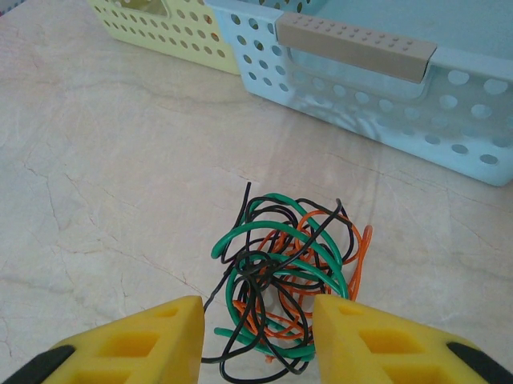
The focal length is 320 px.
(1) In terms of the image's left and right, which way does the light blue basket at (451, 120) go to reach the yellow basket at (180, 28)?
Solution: left
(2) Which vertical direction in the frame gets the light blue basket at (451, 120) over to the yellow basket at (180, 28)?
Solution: up
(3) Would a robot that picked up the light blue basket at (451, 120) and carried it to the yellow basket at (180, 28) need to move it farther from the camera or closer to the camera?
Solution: farther
